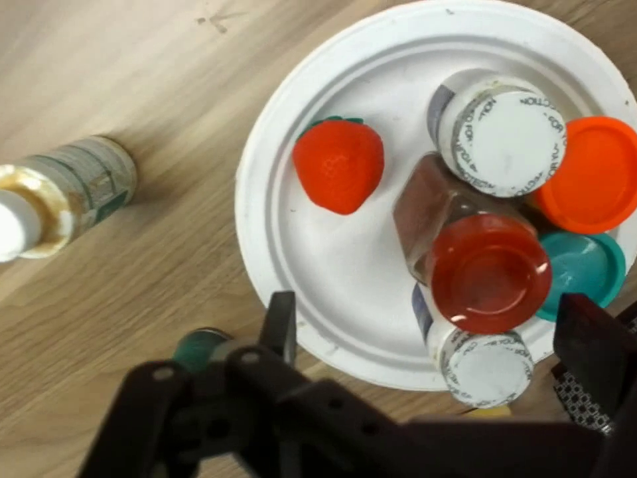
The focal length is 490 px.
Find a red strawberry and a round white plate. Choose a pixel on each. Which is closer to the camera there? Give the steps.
Red strawberry: at (338, 166), depth ≈ 22.7 cm
Round white plate: at (346, 279), depth ≈ 29.4 cm
Depths: 22.7 < 29.4
Closer to the camera: red strawberry
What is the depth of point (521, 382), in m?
0.22
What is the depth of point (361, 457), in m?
0.08
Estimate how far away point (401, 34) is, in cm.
22.5
